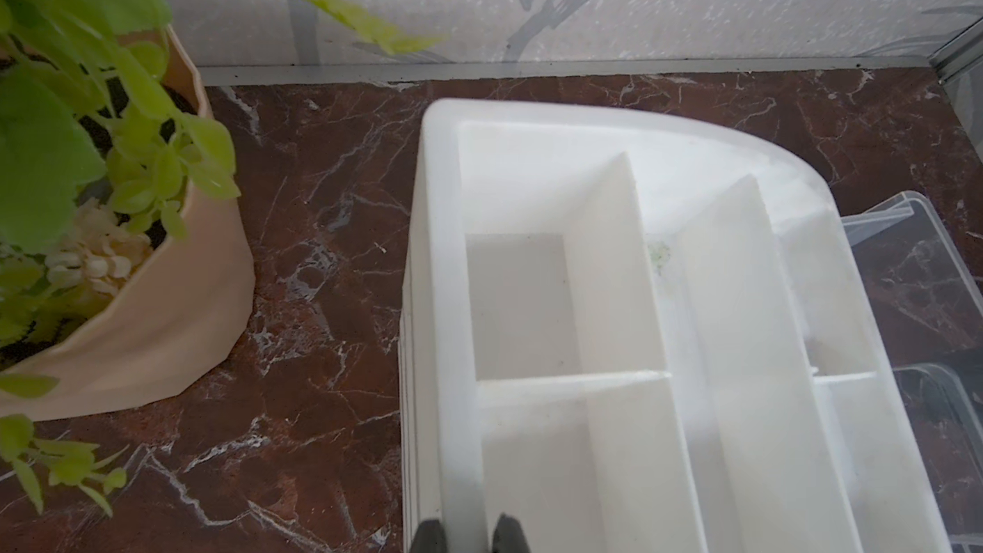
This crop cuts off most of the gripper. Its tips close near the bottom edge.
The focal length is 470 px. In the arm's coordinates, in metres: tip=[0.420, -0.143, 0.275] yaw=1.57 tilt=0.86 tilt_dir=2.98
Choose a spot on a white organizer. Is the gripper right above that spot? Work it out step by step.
White organizer: at (652, 398)
Where the gripper would land: (471, 542)
Offset right in the picture ≈ 0.060 m
Offset up in the picture ≈ 0.032 m
Picture right, in the arm's axes = (cos(yaw), sin(yaw)) = (cos(1.57), sin(1.57)) = (0.001, 1.000)
Picture up, in the arm's axes = (-sin(yaw), cos(yaw)) = (-1.000, 0.001)
Move = offset right × picture right + offset up × picture up = 0.060 × (0.001, 1.000) + 0.032 × (-1.000, 0.001) = (-0.032, 0.060) m
Goal = tip + move = (0.420, -0.143) + (-0.032, 0.060) = (0.388, -0.083) m
Length of the move = √((-0.032)² + 0.060²) = 0.068 m
Lined up (within 0.02 m)? 0.068 ≥ 0.02, so no
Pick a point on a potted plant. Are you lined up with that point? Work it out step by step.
Potted plant: at (30, 278)
Where the gripper would land: (471, 542)
Offset right in the picture ≈ -0.136 m
Offset up in the picture ≈ 0.069 m
Picture right, in the arm's axes = (cos(yaw), sin(yaw)) = (cos(1.57), sin(1.57)) = (0.001, 1.000)
Picture up, in the arm's axes = (-sin(yaw), cos(yaw)) = (-1.000, 0.001)
Move = offset right × picture right + offset up × picture up = -0.136 × (0.001, 1.000) + 0.069 × (-1.000, 0.001) = (-0.069, -0.136) m
Goal = tip + move = (0.420, -0.143) + (-0.069, -0.136) = (0.351, -0.279) m
Length of the move = √((-0.069)² + (-0.136)²) = 0.153 m
Lined up (within 0.02 m)? 0.153 ≥ 0.02, so no
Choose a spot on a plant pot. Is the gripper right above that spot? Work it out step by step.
Plant pot: at (170, 325)
Where the gripper would land: (471, 542)
Offset right in the picture ≈ -0.118 m
Offset up in the picture ≈ 0.073 m
Picture right, in the arm's axes = (cos(yaw), sin(yaw)) = (cos(1.57), sin(1.57)) = (0.001, 1.000)
Picture up, in the arm's axes = (-sin(yaw), cos(yaw)) = (-1.000, 0.001)
Move = offset right × picture right + offset up × picture up = -0.118 × (0.001, 1.000) + 0.073 × (-1.000, 0.001) = (-0.073, -0.118) m
Goal = tip + move = (0.420, -0.143) + (-0.073, -0.118) = (0.347, -0.261) m
Length of the move = √((-0.073)² + (-0.118)²) = 0.139 m
Lined up (within 0.02 m)? 0.139 ≥ 0.02, so no
